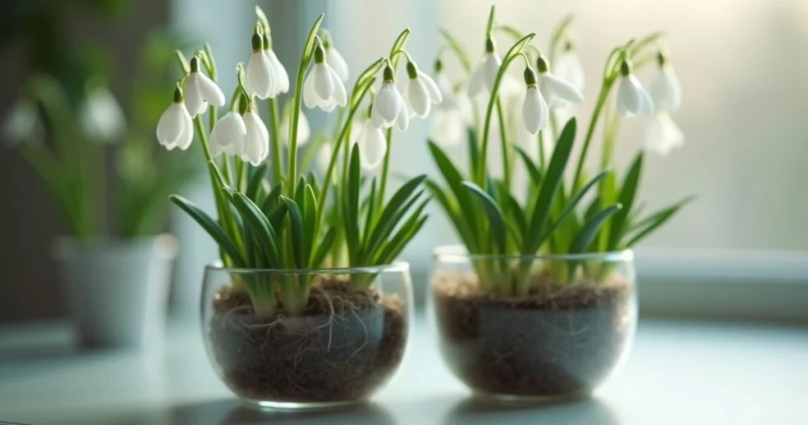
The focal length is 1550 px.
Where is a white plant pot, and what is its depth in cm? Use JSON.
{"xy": [117, 288], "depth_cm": 120.8}
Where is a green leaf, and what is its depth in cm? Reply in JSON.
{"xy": [550, 186], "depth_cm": 89.6}
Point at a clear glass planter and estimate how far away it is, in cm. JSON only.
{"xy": [307, 336], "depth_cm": 86.3}
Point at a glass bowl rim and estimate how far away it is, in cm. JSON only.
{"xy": [314, 271], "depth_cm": 86.9}
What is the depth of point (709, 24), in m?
1.29
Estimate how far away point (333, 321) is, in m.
0.87
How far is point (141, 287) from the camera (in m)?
1.22
